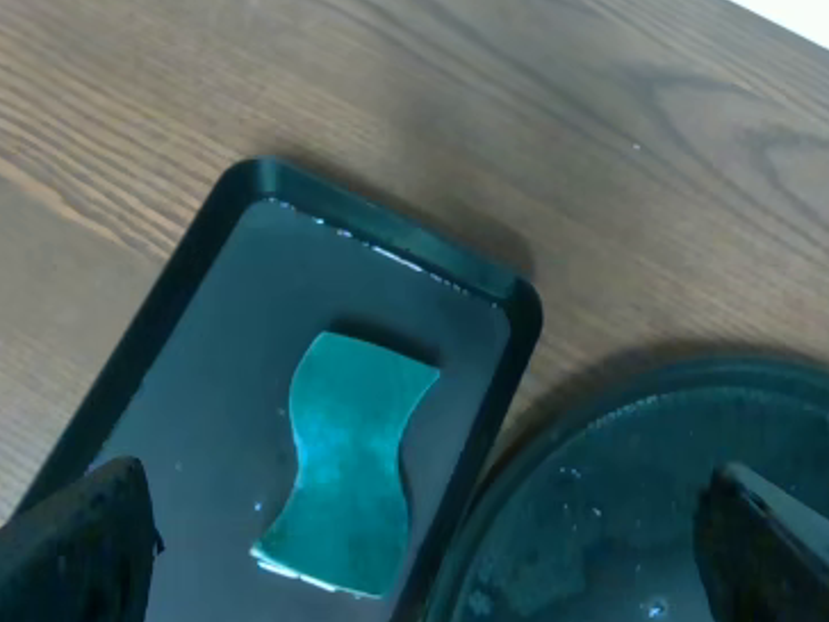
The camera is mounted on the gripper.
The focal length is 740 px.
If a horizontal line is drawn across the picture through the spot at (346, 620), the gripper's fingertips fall above it.
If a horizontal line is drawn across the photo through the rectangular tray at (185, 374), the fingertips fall below it.
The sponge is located 0.284 meters from the end effector's fingertips.
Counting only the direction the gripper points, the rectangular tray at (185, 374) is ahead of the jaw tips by 0.252 meters.
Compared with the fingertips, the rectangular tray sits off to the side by 0.129 meters left.
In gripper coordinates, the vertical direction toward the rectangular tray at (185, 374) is down.
